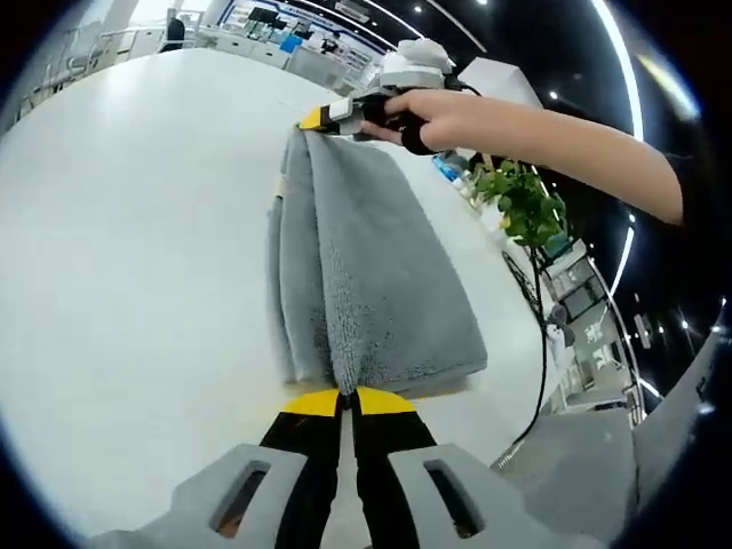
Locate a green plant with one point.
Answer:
(523,200)

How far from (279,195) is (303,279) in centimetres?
9.3

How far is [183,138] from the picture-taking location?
0.514ft

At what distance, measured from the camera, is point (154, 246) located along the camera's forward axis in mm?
101

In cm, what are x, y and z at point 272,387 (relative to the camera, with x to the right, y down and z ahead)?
(-4.2, 5.3, 10.5)

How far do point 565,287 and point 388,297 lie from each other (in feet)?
21.895

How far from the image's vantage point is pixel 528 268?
3.462 feet

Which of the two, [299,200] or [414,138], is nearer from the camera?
[299,200]

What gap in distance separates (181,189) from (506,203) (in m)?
0.795

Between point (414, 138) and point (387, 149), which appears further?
point (387, 149)

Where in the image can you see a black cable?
(543,352)

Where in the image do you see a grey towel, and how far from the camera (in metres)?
[366, 264], 0.171 metres

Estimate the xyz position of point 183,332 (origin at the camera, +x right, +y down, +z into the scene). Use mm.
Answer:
(-83, 25, 92)

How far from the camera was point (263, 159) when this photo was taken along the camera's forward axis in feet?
0.688

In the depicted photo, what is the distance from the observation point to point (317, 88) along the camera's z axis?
0.663 meters

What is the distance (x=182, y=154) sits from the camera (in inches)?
5.78

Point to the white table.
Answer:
(137, 251)

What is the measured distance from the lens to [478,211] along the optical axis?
0.828 meters

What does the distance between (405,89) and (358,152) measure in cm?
11.7

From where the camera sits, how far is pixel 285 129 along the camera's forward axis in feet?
0.924
